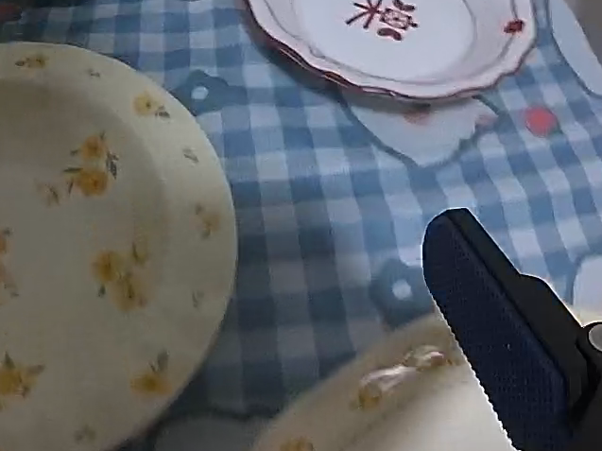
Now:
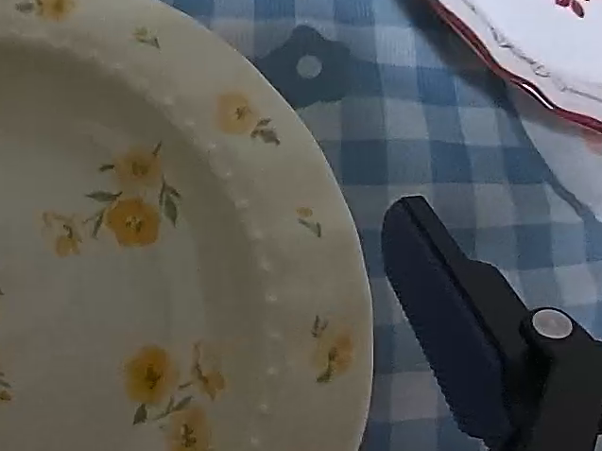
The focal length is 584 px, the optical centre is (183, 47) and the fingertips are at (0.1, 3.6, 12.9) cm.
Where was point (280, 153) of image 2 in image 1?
[171, 123]
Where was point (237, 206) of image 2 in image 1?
[149, 156]
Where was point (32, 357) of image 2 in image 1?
[32, 269]
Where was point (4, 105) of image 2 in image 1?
[10, 122]
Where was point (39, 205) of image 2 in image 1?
[33, 179]
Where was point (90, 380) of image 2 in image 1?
[69, 276]
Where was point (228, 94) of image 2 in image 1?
[140, 95]
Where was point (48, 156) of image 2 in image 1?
[38, 151]
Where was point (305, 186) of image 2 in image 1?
[187, 139]
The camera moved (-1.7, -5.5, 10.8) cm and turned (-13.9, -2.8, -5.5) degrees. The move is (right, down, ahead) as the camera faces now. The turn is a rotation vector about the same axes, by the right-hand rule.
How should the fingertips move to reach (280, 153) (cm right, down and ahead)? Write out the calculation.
In image 1: (171, 123)
Lens distortion: small
With the camera's turn undone = (171, 123) rotated by (13.9, 2.8, 5.5) degrees = (199, -19)
Parallax in y = -19 - 153 = -172 px
Pixels from centre = -19 - 47 = -66 px
Depth = (focal length * move down - pixels from centre * move ahead) / parallax = (584 * (-5.5) - (-66) * 10.8) / (-172) = (-3212 - (-712.8)) / (-172) = -2499.2 / (-172) = 14.5 cm
Right of the camera = (x - centre x) * depth / focal length = (280 - 183) * 14.5 / 584 = 2.4 cm
Down from the camera = (y - centre y) * depth / focal length = (153 - 47) * 14.5 / 584 = 2.6 cm
Offset = (right, down, depth) - fingertips = (2.4, 2.6, 14.5) - (0.1, 3.6, 12.9) = (2.3, -1.0, 1.6) cm
Would the fingertips close on that exact spot? no
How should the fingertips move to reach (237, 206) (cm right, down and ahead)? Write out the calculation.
In image 1: (149, 156)
Lens distortion: small
With the camera's turn undone = (149, 156) rotated by (13.9, 2.8, 5.5) degrees = (175, 11)
Parallax in y = 11 - 206 = -195 px
Pixels from centre = 11 - 47 = -36 px
Depth = (focal length * move down - pixels from centre * move ahead) / parallax = (584 * (-5.5) - (-36) * 10.8) / (-195) = (-3212 - (-388.8)) / (-195) = -2823.2 / (-195) = 14.5 cm
Right of the camera ≈ 1.4 cm
Down from the camera ≈ 4.1 cm
Offset = (right, down, depth) - fingertips = (1.4, 4.1, 14.5) - (0.1, 3.6, 12.9) = (1.3, 0.5, 1.6) cm
Would the fingertips close on that exact spot? maybe
